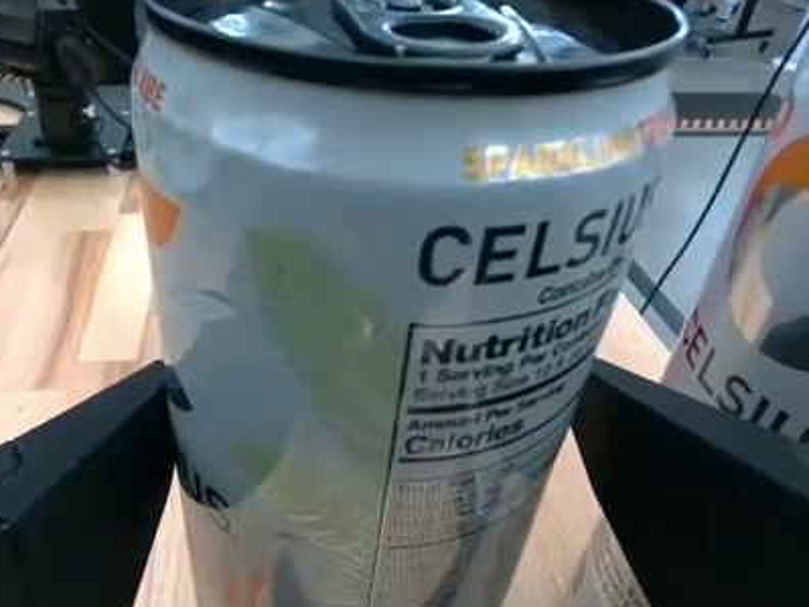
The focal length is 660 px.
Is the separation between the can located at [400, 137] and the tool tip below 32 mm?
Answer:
no
